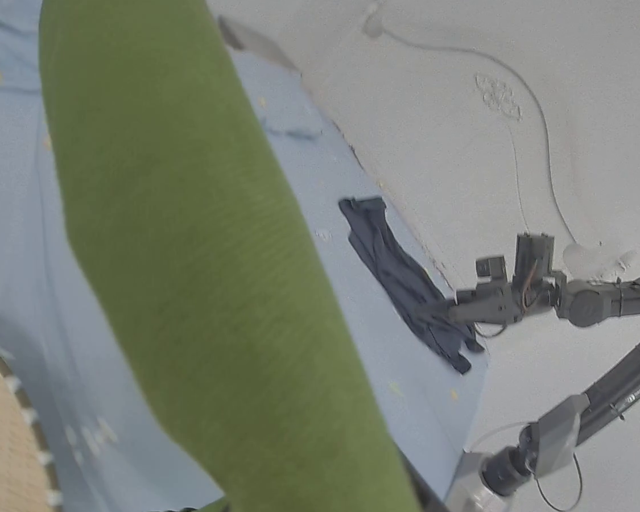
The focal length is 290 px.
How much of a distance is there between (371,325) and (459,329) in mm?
363

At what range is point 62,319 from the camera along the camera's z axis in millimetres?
240

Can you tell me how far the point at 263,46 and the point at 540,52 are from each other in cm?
124.1

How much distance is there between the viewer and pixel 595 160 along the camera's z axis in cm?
68.1

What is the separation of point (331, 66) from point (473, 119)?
70.4 cm

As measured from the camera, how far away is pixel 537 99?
2.490ft

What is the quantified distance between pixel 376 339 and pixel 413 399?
140mm

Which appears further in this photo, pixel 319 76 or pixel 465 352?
pixel 319 76

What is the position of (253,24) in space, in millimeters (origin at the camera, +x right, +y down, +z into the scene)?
(-380, -1280, 1352)

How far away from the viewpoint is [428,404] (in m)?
0.542

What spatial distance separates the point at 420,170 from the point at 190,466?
1.088m

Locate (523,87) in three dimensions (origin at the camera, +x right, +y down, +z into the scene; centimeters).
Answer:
(68.3, -56.9, 78.0)

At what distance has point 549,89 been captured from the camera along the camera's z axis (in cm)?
73.0

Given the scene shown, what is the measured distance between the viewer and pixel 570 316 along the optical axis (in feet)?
1.119

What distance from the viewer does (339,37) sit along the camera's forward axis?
1180 millimetres

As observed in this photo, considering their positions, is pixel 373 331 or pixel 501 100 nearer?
pixel 373 331

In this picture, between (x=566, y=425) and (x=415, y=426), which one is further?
(x=415, y=426)

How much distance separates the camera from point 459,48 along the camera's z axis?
2.907 feet

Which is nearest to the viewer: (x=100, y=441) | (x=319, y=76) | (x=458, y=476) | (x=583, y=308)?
(x=100, y=441)

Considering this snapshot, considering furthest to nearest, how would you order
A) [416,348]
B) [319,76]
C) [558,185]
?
[319,76], [558,185], [416,348]

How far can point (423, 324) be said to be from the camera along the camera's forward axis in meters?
0.685

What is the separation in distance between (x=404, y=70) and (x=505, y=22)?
43.4 cm

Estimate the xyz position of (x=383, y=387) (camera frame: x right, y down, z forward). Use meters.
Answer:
(0.112, 0.235, 0.493)
